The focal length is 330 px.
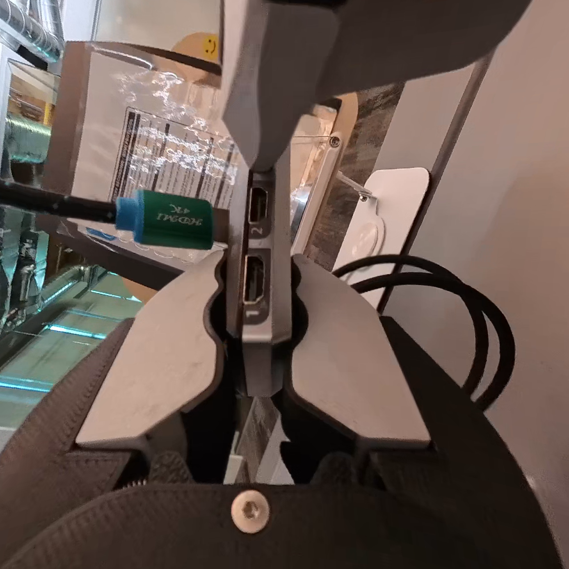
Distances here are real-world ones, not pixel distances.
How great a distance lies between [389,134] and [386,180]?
0.299 feet

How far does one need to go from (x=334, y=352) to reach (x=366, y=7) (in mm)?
71

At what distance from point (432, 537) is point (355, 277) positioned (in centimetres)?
48.1

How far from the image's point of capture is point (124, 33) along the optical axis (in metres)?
3.197

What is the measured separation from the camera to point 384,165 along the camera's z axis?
534 millimetres

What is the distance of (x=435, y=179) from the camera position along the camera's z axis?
41.5cm

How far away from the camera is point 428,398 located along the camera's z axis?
0.243 ft

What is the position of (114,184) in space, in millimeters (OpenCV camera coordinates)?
(-220, -129, 407)

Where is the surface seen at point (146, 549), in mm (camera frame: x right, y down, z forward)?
(-19, 37, 45)

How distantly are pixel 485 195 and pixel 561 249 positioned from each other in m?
0.097

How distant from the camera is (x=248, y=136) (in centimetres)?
8.5

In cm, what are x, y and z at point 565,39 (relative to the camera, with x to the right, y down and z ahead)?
(24.0, -21.2, 30.1)

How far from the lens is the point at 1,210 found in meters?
2.884

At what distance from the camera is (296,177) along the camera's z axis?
385mm

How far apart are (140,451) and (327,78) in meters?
0.084

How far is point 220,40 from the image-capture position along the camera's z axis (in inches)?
3.96

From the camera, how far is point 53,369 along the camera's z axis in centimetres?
416.4
